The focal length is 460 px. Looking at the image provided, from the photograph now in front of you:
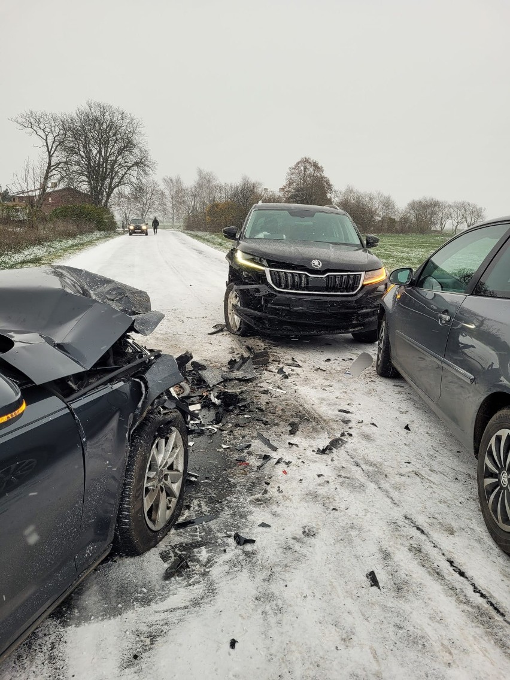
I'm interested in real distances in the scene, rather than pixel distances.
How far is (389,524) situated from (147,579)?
1.40 m

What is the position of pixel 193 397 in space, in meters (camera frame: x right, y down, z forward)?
(-0.61, 0.57, 4.57)

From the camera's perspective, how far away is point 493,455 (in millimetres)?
2568

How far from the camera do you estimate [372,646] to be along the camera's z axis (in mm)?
1943

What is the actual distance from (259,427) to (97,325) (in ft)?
6.61

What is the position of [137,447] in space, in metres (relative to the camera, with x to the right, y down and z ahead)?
(-0.58, 0.53, 2.30)

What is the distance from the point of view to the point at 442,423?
4184mm

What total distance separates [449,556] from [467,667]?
2.20 feet

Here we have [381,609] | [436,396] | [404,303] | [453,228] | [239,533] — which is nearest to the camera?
[381,609]

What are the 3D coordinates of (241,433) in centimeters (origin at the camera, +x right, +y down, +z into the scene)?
(-11, 78, 388)

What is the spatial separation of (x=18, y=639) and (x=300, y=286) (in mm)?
4858

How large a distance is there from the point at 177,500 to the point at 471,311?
217 cm

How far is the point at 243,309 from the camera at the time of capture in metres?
6.21

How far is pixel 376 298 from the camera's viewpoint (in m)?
6.08

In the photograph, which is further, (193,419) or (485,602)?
(193,419)

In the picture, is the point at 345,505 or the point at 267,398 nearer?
the point at 345,505

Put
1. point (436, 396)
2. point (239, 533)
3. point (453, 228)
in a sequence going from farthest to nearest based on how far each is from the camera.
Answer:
1. point (453, 228)
2. point (436, 396)
3. point (239, 533)

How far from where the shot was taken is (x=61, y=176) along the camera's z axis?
4000 centimetres

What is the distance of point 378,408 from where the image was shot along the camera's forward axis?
4469mm

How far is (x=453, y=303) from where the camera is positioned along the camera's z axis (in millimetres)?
3285

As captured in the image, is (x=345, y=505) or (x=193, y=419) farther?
(x=193, y=419)

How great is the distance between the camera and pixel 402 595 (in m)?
2.21

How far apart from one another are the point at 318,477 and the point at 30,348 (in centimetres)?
211
